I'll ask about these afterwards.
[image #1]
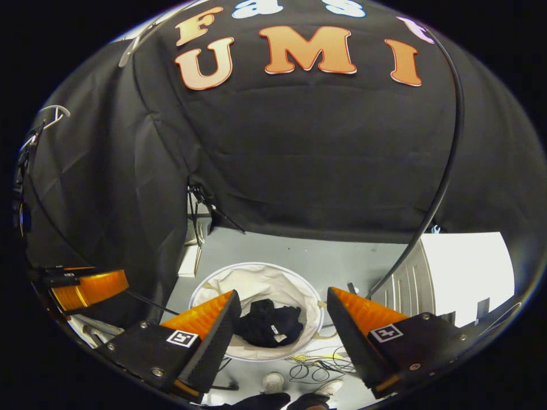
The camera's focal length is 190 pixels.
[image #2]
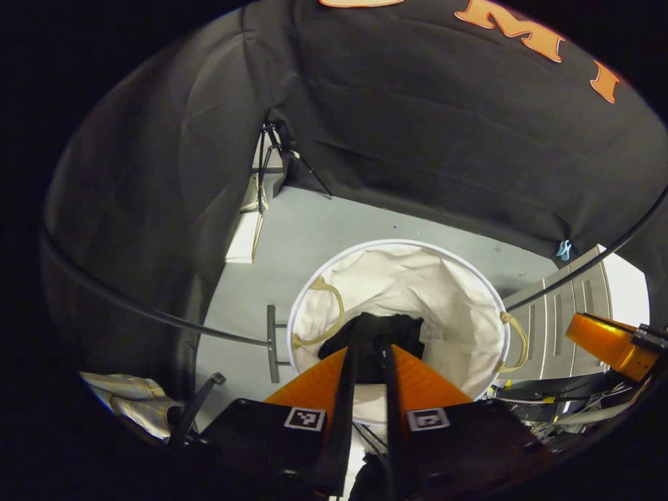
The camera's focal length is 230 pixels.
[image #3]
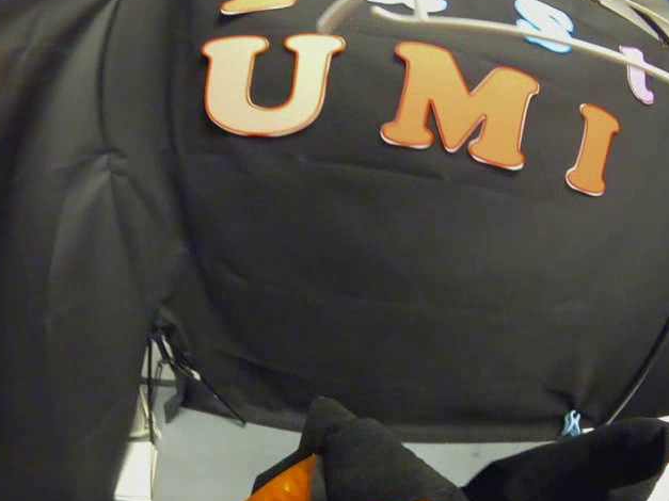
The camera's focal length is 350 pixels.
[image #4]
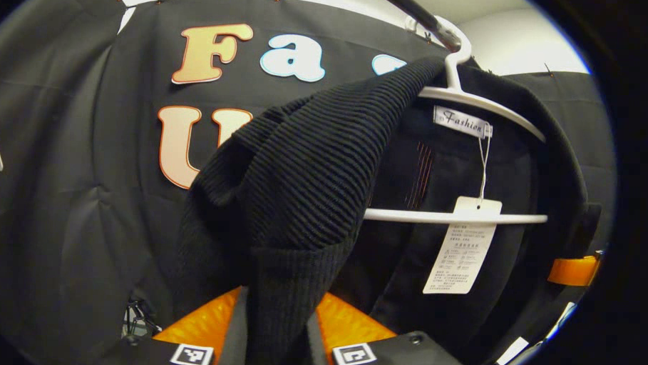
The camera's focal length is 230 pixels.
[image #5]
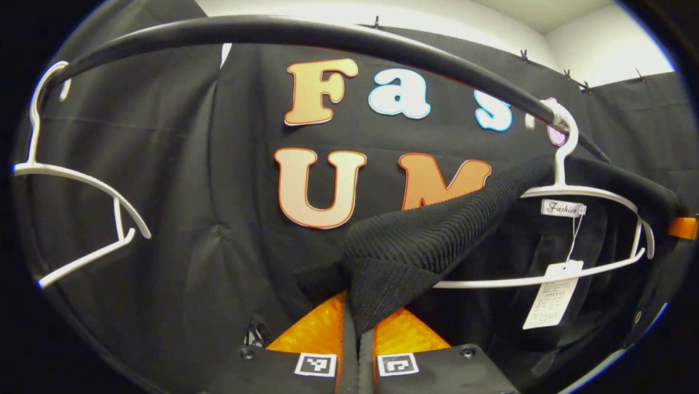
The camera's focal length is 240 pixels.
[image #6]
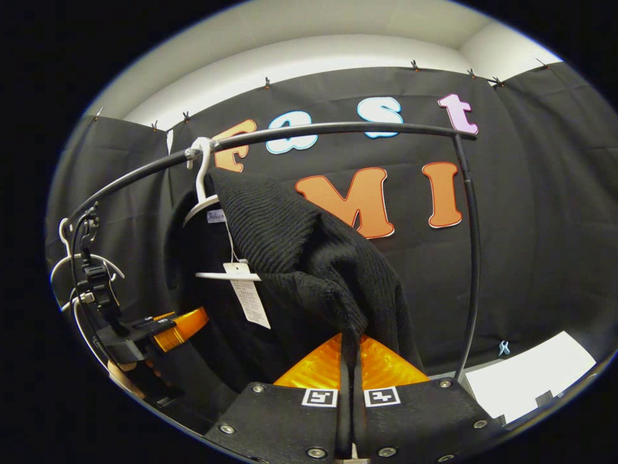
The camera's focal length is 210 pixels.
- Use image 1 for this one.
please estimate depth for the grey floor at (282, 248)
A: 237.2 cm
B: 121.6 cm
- B
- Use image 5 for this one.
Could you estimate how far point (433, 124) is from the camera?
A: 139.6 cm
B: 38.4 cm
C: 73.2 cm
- C
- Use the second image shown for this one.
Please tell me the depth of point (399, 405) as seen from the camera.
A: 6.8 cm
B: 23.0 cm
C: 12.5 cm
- A
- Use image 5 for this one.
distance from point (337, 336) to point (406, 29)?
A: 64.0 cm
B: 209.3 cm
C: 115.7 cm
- C
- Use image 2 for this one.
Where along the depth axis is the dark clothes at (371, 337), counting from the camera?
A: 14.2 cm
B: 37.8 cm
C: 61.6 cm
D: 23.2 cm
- C
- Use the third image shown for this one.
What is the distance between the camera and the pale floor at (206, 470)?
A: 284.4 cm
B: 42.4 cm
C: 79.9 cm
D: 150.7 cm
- C
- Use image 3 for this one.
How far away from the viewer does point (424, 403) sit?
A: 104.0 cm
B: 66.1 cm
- A
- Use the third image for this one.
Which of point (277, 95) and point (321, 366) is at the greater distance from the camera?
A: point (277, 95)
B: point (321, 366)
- B
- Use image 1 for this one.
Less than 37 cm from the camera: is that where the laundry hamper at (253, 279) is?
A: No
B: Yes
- A
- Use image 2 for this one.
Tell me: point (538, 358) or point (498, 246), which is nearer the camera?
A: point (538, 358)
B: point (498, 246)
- A
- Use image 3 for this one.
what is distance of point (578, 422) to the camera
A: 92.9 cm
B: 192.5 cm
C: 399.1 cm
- A
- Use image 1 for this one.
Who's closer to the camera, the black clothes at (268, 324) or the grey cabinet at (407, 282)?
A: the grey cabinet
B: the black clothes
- A
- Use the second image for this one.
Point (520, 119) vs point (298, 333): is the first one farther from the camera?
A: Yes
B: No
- A
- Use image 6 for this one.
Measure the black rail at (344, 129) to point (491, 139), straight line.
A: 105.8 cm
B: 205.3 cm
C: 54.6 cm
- A
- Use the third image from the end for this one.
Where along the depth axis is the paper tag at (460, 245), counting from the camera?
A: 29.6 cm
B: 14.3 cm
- B
